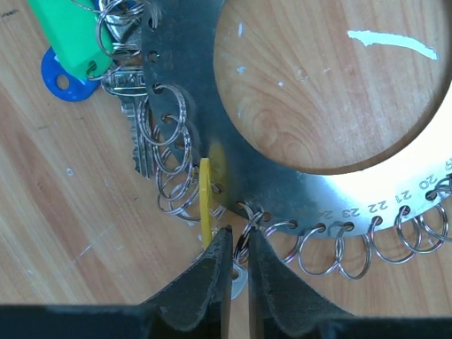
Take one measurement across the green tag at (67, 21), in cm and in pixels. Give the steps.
Actual size ≈ 1.9 cm
Edges: (44, 31), (90, 12)
Size in the image = √((90 - 44)² + (31 - 12)²) = 50 px
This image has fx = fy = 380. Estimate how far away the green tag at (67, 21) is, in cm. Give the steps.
Depth = focal length × actual size / size in the image = 380 × 1.9 / 50 = 14.4 cm
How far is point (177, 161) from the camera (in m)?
0.159
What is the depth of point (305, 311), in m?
0.075
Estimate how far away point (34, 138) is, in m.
0.162
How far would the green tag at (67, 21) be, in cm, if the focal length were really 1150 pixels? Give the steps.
Depth = focal length × actual size / size in the image = 1150 × 1.9 / 50 = 43.7 cm
